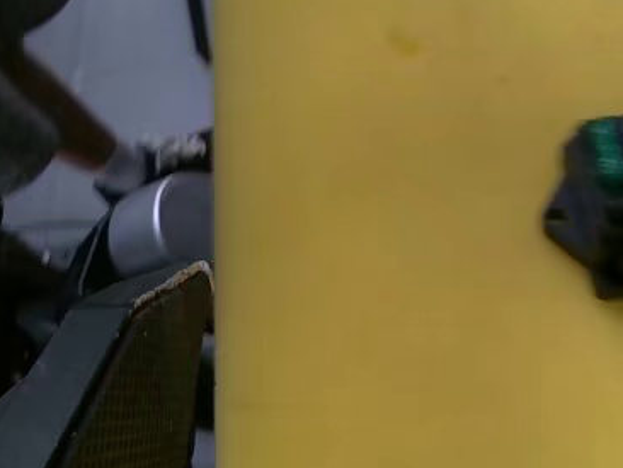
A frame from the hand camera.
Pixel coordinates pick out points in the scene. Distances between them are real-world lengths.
Q: What is the direct line distance between the spot at x=179, y=295 and the spot at x=593, y=130?
A: 14.2cm
Q: Estimate how far from the lens the spot at x=24, y=390 is.
A: 6.8cm
Q: Range to the spot at x=179, y=295?
A: 9.2cm
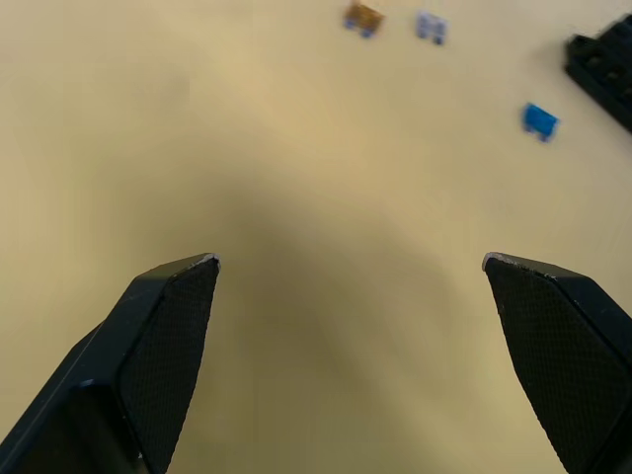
Q: What is the direct line distance between the spot at x=604, y=49 and the spot at x=553, y=289?
A: 21.6cm
Q: Estimate how far from the lens the spot at x=604, y=49 is.
A: 21.7cm
Q: Range to the spot at x=553, y=289?
A: 7.4cm
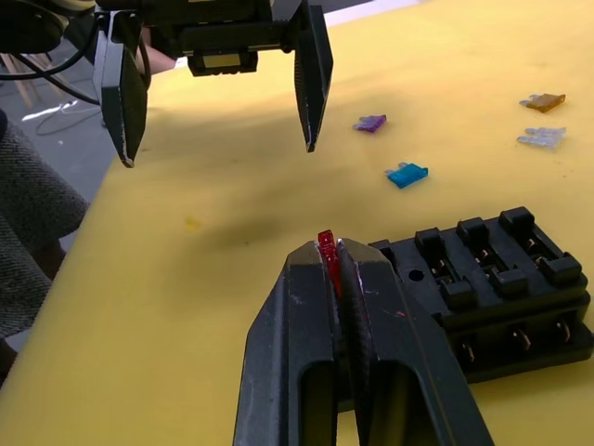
Q: What is the direct line distance between the spot at x=122, y=71 and the spot at x=399, y=179?
A: 15.4cm
Q: Estimate how far from the lens the spot at x=122, y=71 is.
A: 15.6cm
Q: Range to the spot at x=399, y=179?
A: 21.5cm
